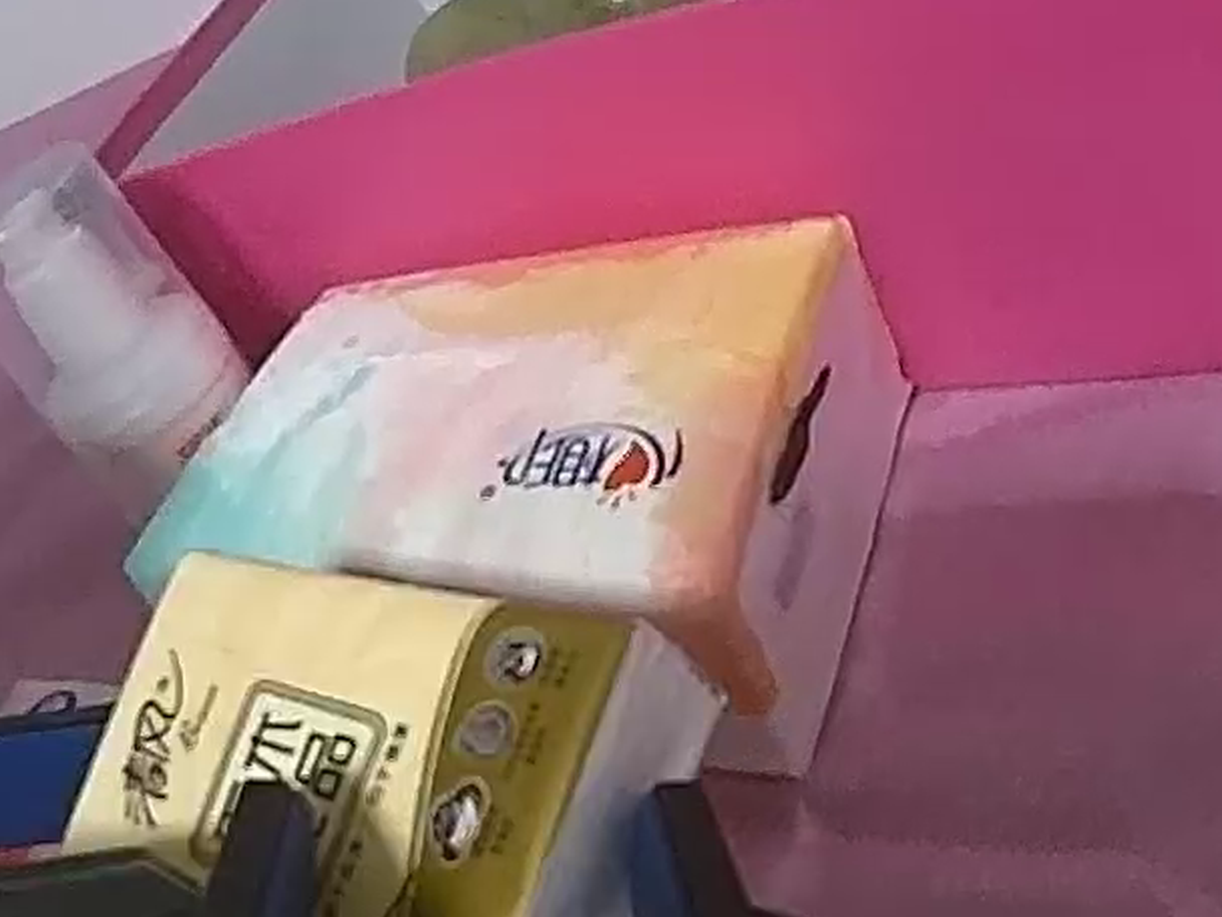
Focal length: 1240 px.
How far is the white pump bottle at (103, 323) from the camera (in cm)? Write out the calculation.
Actual size ≈ 4.2 cm
Edge pixels: (20, 387), (175, 269)
Size in the image = √((175 - 20)² + (387 - 269)²) = 195 px
Distance from the camera = focal length × actual size / size in the image = 1240 × 4.2 / 195 = 26.7 cm
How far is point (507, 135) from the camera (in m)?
0.227
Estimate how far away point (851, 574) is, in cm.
20.8
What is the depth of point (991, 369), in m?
0.225
